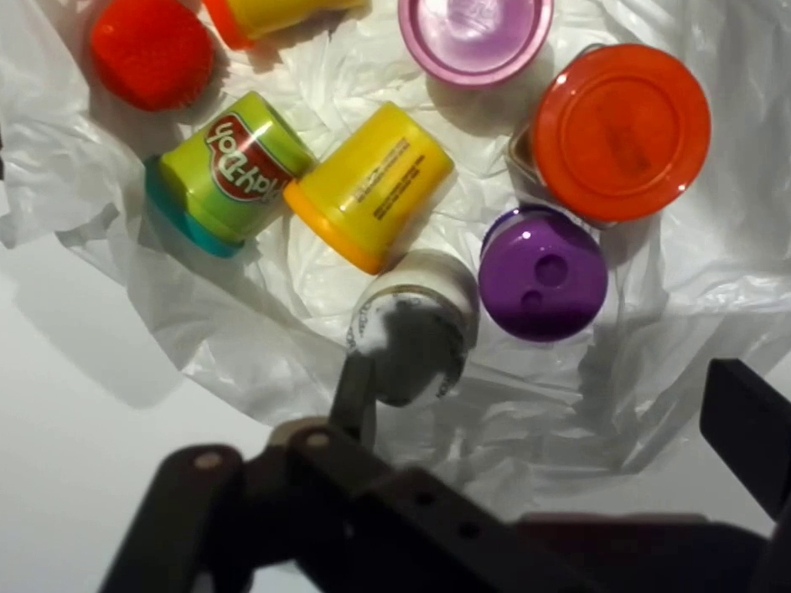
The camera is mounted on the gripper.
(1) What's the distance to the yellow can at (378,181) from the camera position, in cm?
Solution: Looks like 23.1 cm.
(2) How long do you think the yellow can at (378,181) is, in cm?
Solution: close to 5.6 cm
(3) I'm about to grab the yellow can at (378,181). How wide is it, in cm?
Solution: Around 4.0 cm across.
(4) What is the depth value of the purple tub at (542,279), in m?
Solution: Its depth is about 0.217 m.
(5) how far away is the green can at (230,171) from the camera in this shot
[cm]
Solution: 23.7 cm, roughly.
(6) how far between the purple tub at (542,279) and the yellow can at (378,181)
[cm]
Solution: I'd say 7.1 cm.
